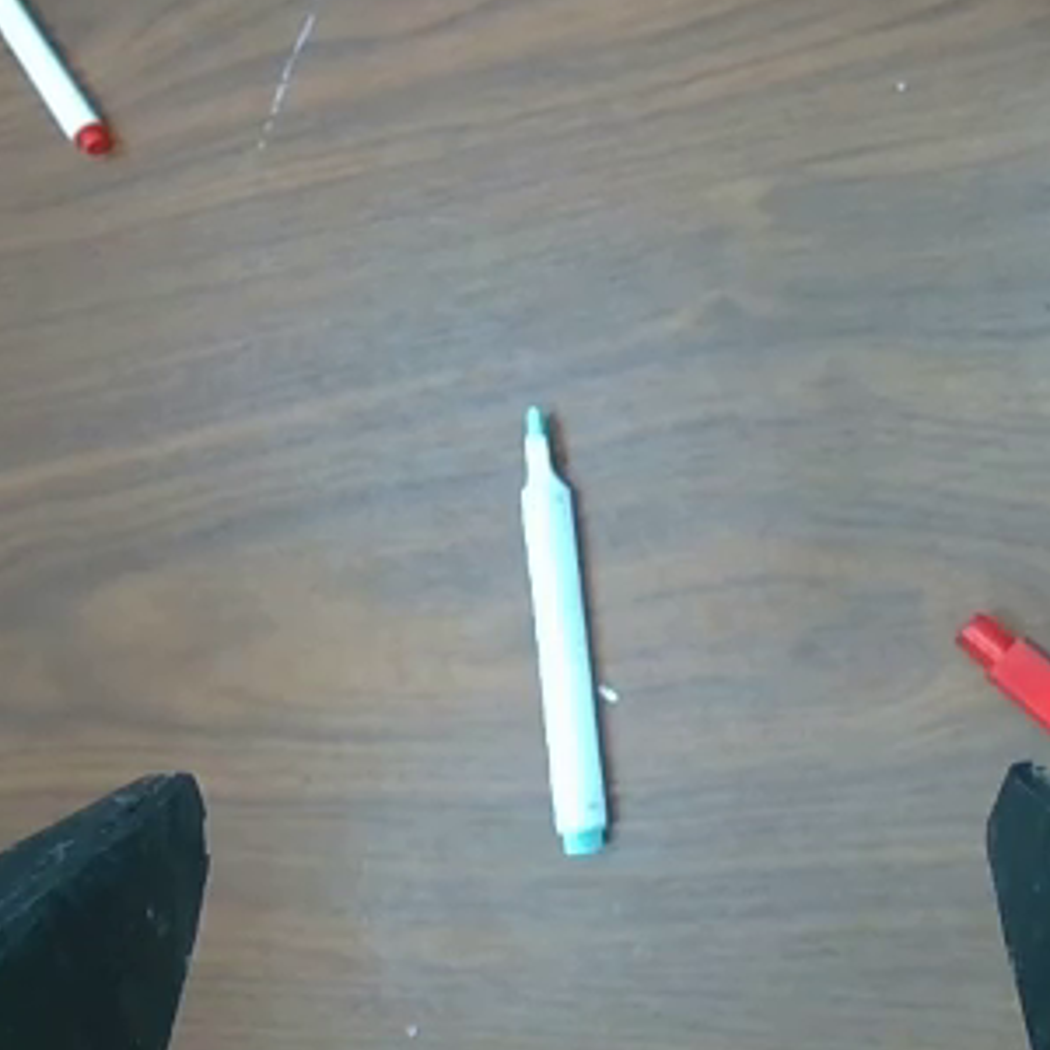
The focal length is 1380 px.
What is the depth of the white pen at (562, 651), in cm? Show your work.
Real size ≈ 11.3 cm
Edge pixels: (537, 410), (584, 852)
Size in the image = √((584 − 537)² + (852 − 410)²) = 444 px
Distance from the camera = focal length × real size ÷ size in the image = 1380 × 11.3 ÷ 444 = 35.1 cm
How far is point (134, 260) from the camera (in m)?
0.400
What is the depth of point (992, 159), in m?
0.309
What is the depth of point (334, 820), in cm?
38.4
